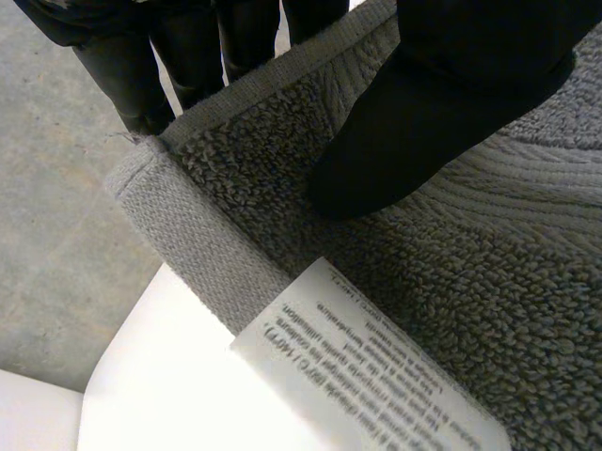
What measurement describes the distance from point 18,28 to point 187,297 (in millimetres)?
361

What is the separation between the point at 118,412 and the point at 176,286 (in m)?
0.143

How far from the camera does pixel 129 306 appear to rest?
1.716 feet

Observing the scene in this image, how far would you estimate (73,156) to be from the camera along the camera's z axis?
46.2cm

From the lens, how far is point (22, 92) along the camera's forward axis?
1.403 ft

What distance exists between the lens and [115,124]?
476 millimetres

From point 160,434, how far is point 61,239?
0.307 m

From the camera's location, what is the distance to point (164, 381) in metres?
0.335

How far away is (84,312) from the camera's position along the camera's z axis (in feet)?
1.640

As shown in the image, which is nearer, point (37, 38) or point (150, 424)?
point (150, 424)

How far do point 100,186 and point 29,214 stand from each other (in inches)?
3.42

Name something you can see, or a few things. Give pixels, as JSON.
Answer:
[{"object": "white care label", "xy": [357, 376]}]

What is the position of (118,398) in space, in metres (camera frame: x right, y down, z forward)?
(-0.196, 0.183, 0.392)

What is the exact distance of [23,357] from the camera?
47.7cm

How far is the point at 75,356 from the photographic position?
504 mm

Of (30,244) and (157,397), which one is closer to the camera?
(157,397)

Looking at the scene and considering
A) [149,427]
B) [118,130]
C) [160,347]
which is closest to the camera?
[149,427]

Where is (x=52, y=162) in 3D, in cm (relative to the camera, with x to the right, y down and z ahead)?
(-30.9, -8.3, 45.3)
